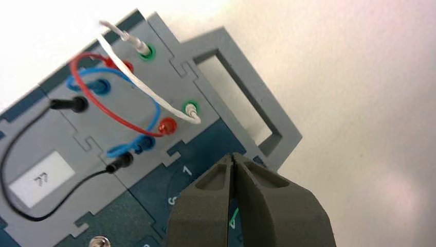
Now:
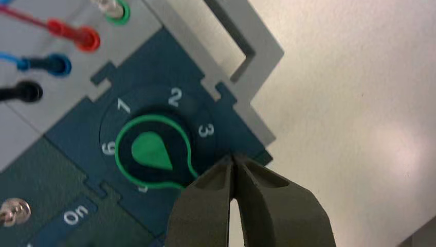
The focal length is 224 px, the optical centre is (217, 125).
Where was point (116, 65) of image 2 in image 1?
[186, 142]
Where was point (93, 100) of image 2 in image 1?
[167, 165]
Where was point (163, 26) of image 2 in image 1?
[220, 117]
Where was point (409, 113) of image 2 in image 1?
[401, 172]
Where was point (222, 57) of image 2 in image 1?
[249, 124]
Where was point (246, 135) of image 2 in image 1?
hidden
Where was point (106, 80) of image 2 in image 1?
[177, 152]
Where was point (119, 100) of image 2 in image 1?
[184, 166]
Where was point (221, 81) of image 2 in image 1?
[257, 155]
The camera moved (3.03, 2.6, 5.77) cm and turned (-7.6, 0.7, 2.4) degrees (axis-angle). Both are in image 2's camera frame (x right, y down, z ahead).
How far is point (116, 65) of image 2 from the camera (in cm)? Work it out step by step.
Match in image 1: (186, 142)
Lens distortion: small
With the camera's turn undone = (186, 142) rotated by (7.6, -0.7, -2.4) degrees = (183, 114)
Parallax in x = 183 − 116 = 67 px
Pixels from centre = 183 − 217 = -34 px
Depth = (focal length × move right − pixels from centre × move ahead) ÷ parallax = (224 × 3.03 − (-34) × 5.77) ÷ 67 = (678.72 − (-196.18)) ÷ 67 = 874.9 ÷ 67 = 13.1 cm
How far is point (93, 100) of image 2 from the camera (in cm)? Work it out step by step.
Match in image 1: (167, 165)
Lens distortion: small
With the camera's turn undone = (167, 165) rotated by (7.6, -0.7, -2.4) degrees = (166, 137)
Parallax in x = 166 − 93 = 73 px
Pixels from centre = 166 − 217 = -51 px
Depth = (focal length × move right − pixels from centre × move ahead) ÷ parallax = (224 × 3.03 − (-51) × 5.77) ÷ 73 = (678.72 − (-294.27)) ÷ 73 = 972.99 ÷ 73 = 13.3 cm
